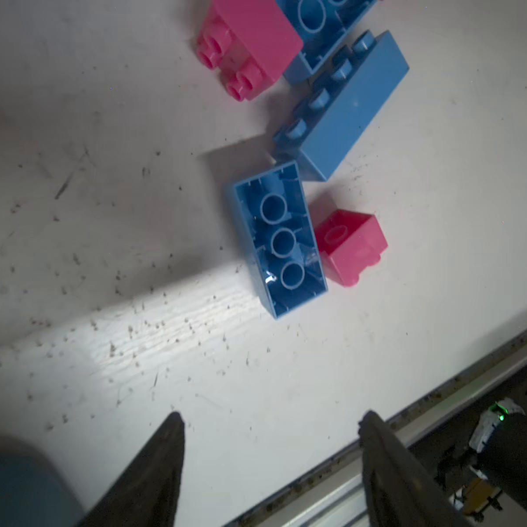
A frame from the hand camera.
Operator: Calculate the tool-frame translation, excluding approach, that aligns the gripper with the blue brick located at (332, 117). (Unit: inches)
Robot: Right by 1.0 inches, then up by 3.2 inches.
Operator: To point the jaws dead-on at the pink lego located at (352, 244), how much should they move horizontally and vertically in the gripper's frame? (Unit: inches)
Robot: Right by 1.6 inches, then up by 1.1 inches.
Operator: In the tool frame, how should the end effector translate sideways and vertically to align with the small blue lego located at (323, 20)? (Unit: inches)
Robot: Right by 0.9 inches, then up by 4.5 inches.
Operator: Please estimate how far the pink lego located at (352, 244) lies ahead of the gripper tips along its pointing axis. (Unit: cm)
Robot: 6.7 centimeters.
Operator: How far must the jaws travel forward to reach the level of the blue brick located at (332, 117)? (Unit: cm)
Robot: 7.4 centimeters.
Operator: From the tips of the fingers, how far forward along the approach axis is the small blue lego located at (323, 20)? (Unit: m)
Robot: 0.090 meters.
